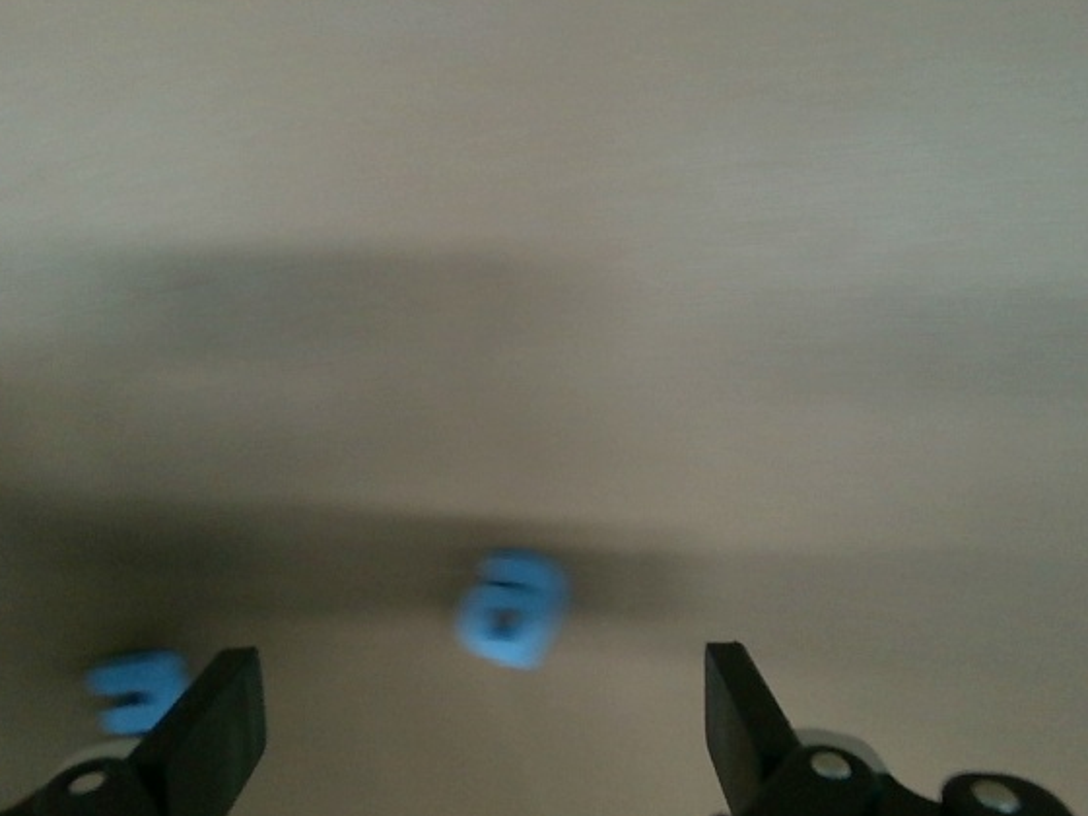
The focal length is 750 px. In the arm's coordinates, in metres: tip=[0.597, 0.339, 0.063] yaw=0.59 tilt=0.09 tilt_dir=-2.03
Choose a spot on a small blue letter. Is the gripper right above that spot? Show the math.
Small blue letter: pixel (511, 611)
Where the gripper would land: (512, 550)
Error right in the picture ≈ 0.000 m
Error up in the picture ≈ -0.018 m
Picture right, in the arm's axes = (cos(yaw), sin(yaw)) = (cos(0.59), sin(0.59)) = (0.831, 0.556)
Picture up, in the arm's axes = (-sin(yaw), cos(yaw)) = (-0.556, 0.831)
Move = error right × picture right + error up × picture up = 0.000 × (0.831, 0.556) + (-0.018) × (-0.556, 0.831) = (0.010, -0.015) m
New position = tip + move = (0.597, 0.339) + (0.010, -0.015) = (0.607, 0.324) m
Length of the move = √(0.010² + (-0.015)²) = 0.018 m
Lined up (within 0.02 m)? 0.018 < 0.02, so yes
